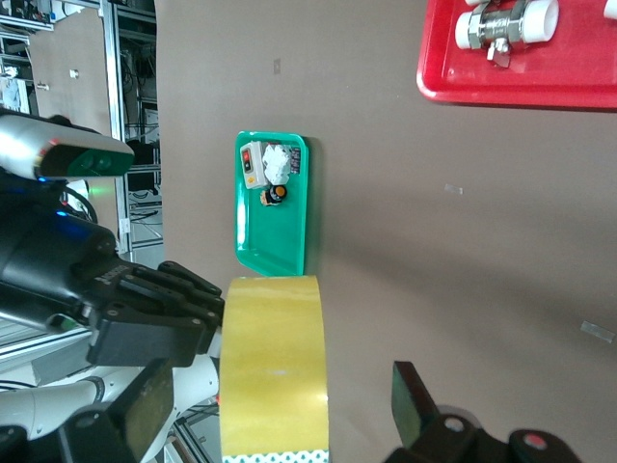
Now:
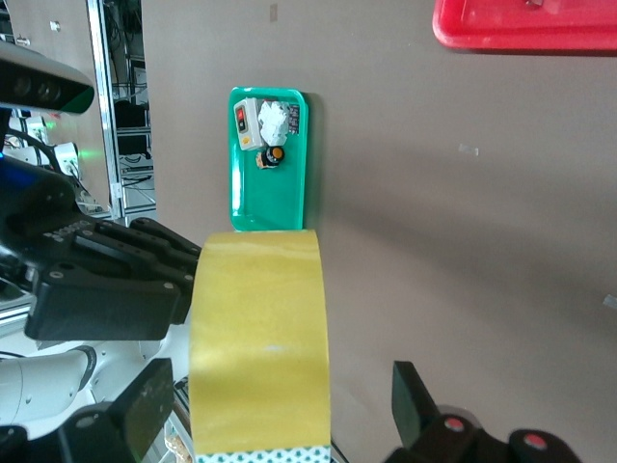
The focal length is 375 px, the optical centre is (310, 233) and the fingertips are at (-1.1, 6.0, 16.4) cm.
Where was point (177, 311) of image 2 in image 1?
[202, 342]
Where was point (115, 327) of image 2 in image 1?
[154, 355]
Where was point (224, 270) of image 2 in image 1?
[245, 310]
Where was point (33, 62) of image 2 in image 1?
[94, 142]
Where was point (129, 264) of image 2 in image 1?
[163, 303]
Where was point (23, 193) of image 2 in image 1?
[82, 245]
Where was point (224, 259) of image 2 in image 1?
[245, 301]
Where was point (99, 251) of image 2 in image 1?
[139, 292]
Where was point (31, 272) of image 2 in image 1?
[87, 310]
